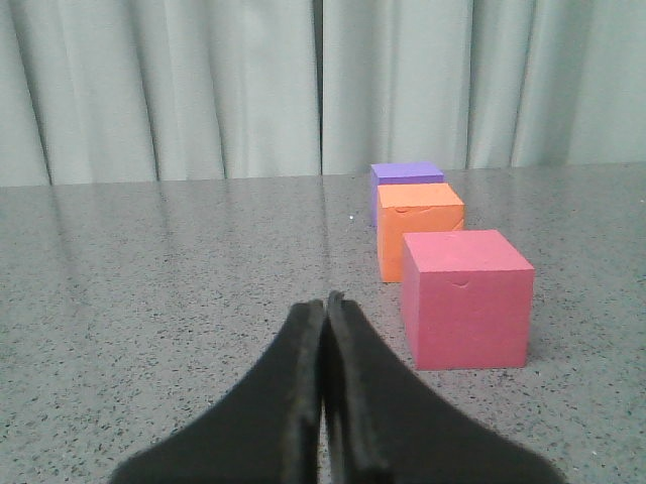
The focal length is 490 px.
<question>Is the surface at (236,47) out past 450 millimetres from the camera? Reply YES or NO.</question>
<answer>YES</answer>
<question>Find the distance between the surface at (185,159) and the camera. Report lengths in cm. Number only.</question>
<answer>71.9</answer>
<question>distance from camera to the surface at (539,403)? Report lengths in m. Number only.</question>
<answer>0.247</answer>
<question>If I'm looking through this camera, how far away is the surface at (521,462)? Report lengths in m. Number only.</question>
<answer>0.060</answer>
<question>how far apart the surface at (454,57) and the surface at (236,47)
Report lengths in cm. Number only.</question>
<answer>29.6</answer>
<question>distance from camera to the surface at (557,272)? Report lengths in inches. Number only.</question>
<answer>15.2</answer>
